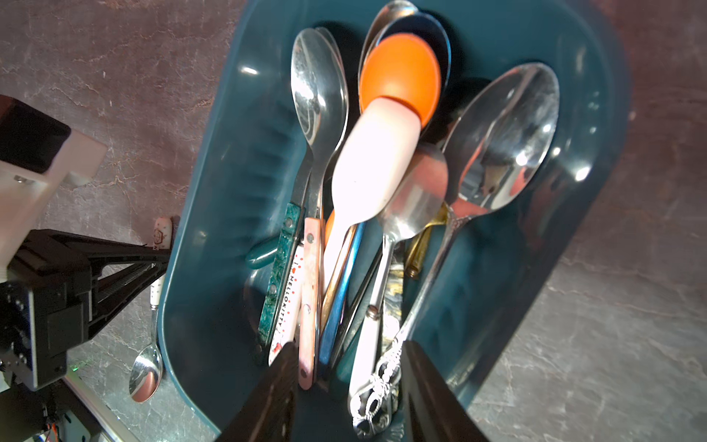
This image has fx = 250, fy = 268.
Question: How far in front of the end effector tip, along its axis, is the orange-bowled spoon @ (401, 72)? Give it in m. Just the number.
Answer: 0.070

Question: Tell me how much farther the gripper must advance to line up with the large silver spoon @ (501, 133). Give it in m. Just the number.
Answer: 0.053

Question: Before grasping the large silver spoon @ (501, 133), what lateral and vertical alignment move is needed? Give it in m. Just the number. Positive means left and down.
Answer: -0.068, -0.069

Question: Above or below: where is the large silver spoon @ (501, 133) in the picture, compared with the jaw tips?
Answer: above

